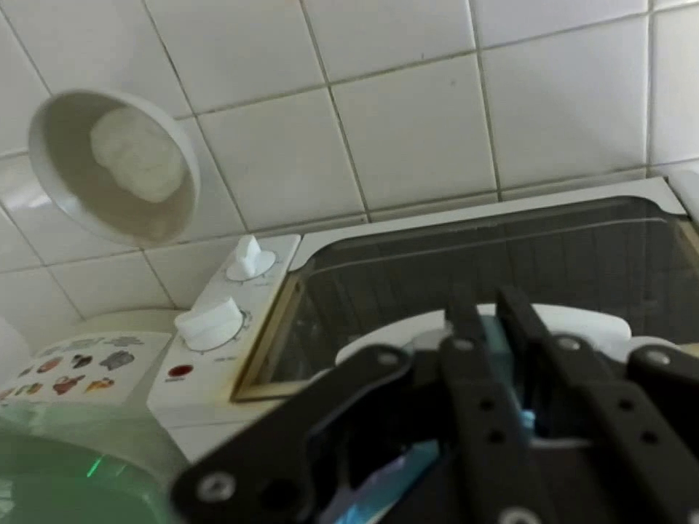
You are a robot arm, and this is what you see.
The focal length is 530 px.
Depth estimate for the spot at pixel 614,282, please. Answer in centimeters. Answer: Estimated at 29.7cm.
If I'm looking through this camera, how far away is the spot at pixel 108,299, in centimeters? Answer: 57.2cm from the camera.
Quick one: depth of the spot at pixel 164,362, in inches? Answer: The depth is 13.8in.
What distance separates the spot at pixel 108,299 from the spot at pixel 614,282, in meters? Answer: Around 0.486m.
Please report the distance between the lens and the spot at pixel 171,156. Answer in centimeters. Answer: It's about 43.9cm away.
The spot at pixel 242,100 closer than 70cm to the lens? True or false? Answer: True
